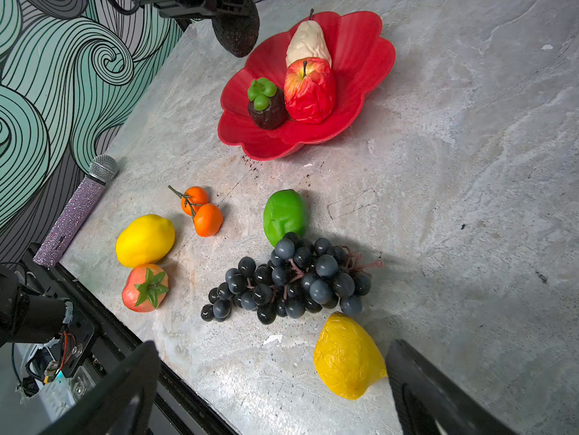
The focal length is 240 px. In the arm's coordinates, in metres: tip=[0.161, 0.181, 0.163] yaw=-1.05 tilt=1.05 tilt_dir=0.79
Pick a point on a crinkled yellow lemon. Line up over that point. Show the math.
Crinkled yellow lemon: at (347, 355)
Spot straight below the gripper: (330, 358)
Gap right in the image: about 0.014 m
Gap up in the image: about 0.001 m
Image right, in the arm's axes = (cos(yaw), sin(yaw)) = (cos(-1.05), sin(-1.05)) = (0.498, -0.867)
Image up, in the arm's axes = (-sin(yaw), cos(yaw)) = (0.867, 0.498)
Move = gap right * image right + gap up * image up = 0.014 * (0.498, -0.867) + 0.001 * (0.867, 0.498) = (0.008, -0.012) m
New position = tip + move = (0.161, 0.181) + (0.008, -0.012) = (0.169, 0.169) m
Distance to move = sqrt(0.008^2 + (-0.012)^2) = 0.014 m
Lined up before the move (within 0.02 m)? 0.014 < 0.02, so yes
